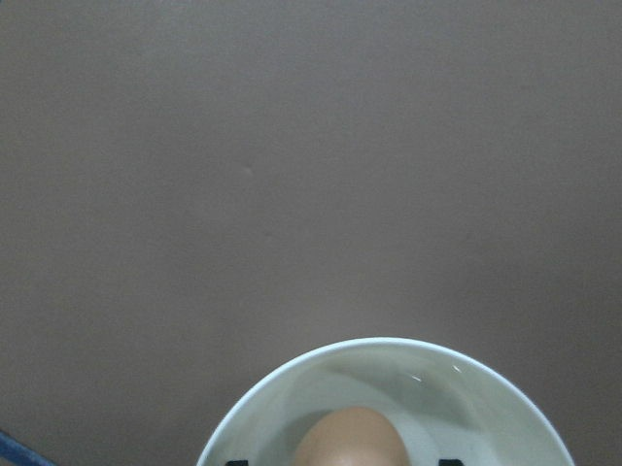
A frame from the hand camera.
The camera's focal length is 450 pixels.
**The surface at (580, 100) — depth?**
approximately 19.1 centimeters

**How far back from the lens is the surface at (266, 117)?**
approximately 19.1 centimeters

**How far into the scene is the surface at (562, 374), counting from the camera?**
approximately 18.2 centimeters

